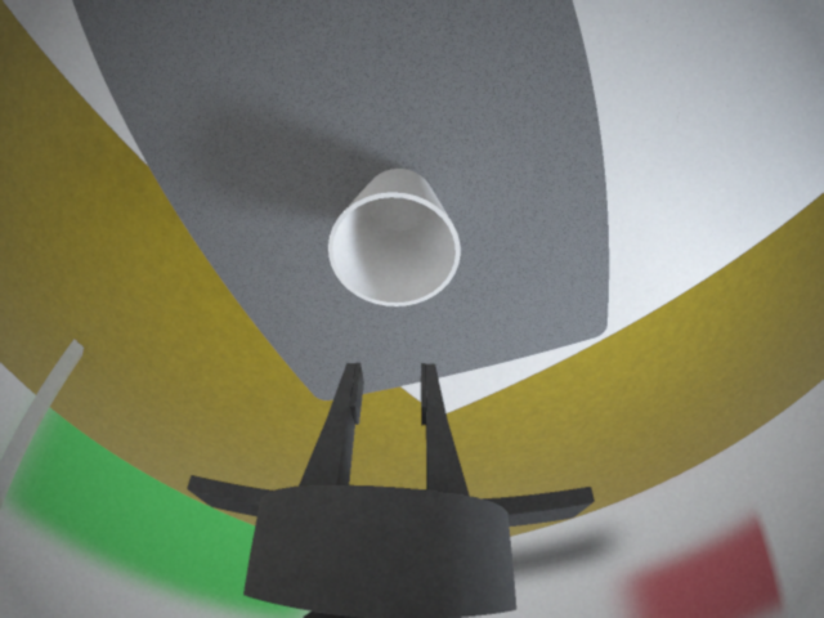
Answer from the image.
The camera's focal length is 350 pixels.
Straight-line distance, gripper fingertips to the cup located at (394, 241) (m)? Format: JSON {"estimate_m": 0.175}
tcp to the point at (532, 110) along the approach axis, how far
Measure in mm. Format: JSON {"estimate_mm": 194}
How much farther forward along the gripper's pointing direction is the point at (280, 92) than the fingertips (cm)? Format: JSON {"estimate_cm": 19.3}
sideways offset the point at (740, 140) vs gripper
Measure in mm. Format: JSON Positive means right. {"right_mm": 348}
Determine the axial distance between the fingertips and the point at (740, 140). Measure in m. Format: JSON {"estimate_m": 0.196}
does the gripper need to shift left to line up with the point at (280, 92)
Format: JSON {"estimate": true}
